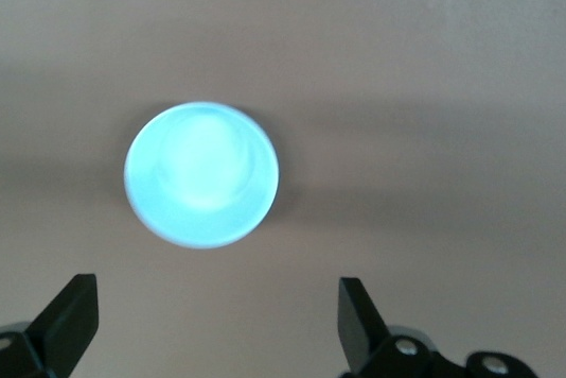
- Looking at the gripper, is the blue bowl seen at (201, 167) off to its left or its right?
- Left.
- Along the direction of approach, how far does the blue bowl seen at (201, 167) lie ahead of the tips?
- 0.20 meters.
